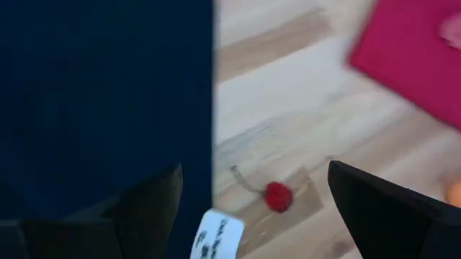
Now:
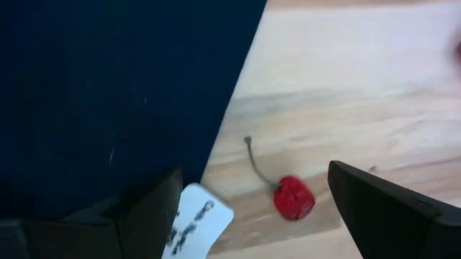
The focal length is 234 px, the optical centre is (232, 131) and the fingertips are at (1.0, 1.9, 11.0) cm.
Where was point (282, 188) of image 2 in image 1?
[268, 192]
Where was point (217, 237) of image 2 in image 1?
[238, 244]
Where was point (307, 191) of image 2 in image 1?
[285, 187]
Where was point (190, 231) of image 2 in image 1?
[217, 245]
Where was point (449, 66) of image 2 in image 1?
[347, 71]
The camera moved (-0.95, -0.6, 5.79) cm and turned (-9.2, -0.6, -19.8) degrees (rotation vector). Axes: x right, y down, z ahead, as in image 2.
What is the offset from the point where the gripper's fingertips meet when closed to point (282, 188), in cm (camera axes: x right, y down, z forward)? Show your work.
Same point in image 1: (268, 192)
Lens distortion: small
Corrected for the turn = (268, 192) rotated by (9.2, 0.6, 19.8) degrees = (253, 163)
Disparity in x = 253 − 282 = -29 px
Pixels from centre = 253 − 232 = 21 px
Depth = (focal length × move right − pixels from centre × move ahead) ÷ disparity = (234 × (-0.95) − 21 × 5.79) ÷ (-29) = (-222.3 − 121.59) ÷ (-29) = -343.89 ÷ (-29) = 11.9 cm
Right of the camera = (x − centre x) × depth ÷ focal length = (282 − 232) × 11.9 ÷ 234 = 2.5 cm
Down from the camera = (y − centre y) × depth ÷ focal length = (188 − 131) × 11.9 ÷ 234 = 2.9 cm
From the fingertips = (right, down, depth) − fingertips = (2.5, 2.9, 11.9) − (1.0, 1.9, 11.0) = (1.5, 1.0, 0.9) cm
Would the fingertips close on that exact spot? maybe
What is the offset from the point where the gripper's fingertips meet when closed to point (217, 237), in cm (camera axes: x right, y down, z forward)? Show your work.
Same point in image 1: (238, 244)
Lens distortion: small
Corrected for the turn = (238, 244) rotated by (9.2, 0.6, 19.8) degrees = (210, 197)
Disparity in y = 197 − 237 = -40 px
Pixels from centre = 197 − 131 = 66 px
Depth = (focal length × move down − pixels from centre × move ahead) ÷ disparity = (234 × (-0.6) − 66 × 5.79) ÷ (-40) = (-140.4 − 382.14) ÷ (-40) = -522.54 ÷ (-40) = 13.1 cm
Right of the camera = (x − centre x) × depth ÷ focal length = (217 − 232) × 13.1 ÷ 234 = -0.8 cm
Down from the camera = (y − centre y) × depth ÷ focal length = (237 − 131) × 13.1 ÷ 234 = 5.9 cm
From the fingertips = (right, down, depth) − fingertips = (-0.8, 5.9, 13.1) − (1.0, 1.9, 11.0) = (-1.8, 4.0, 2.1) cm
Would the fingertips close on that exact spot? no
